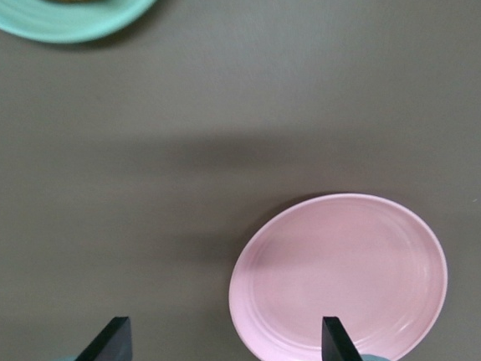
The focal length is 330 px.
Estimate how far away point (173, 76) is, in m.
0.255
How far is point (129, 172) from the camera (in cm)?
28.0
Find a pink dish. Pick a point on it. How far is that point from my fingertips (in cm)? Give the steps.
Where the fingertips would meet: at (227, 324), depth ≈ 16.4 cm
Pink dish: at (340, 286), depth ≈ 31.8 cm
Forward = object depth − fingertip depth = 31.8 − 16.4 = 15.4 cm
Right of the fingertips ≈ 10.1 cm
Down from the fingertips ≈ 2.1 cm
Total distance = √(forward² + right² + down²) = √(15.4² + 10.1² + 2.1²) = 18.5 cm
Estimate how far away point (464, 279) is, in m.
0.319
